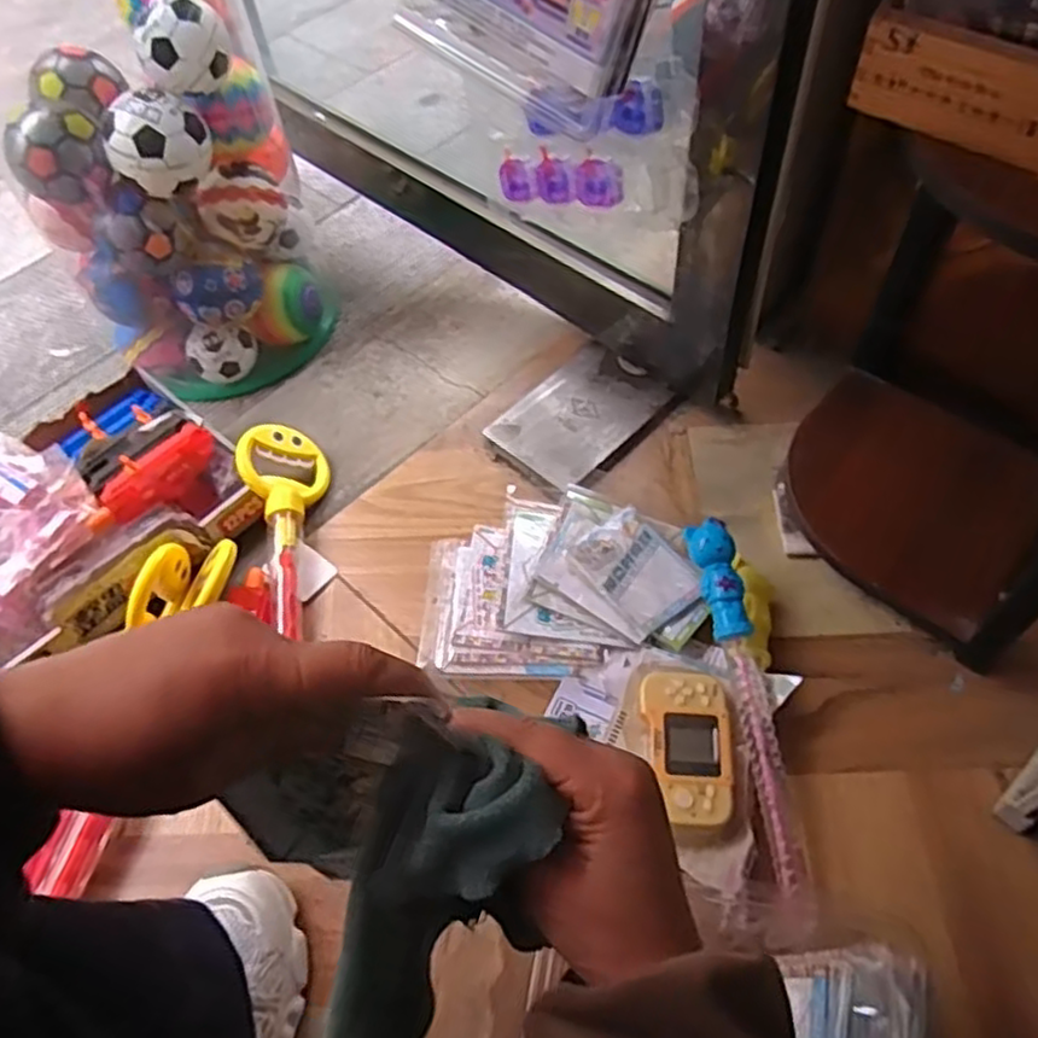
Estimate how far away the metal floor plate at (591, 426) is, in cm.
94.5
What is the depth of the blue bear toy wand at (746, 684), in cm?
70.2
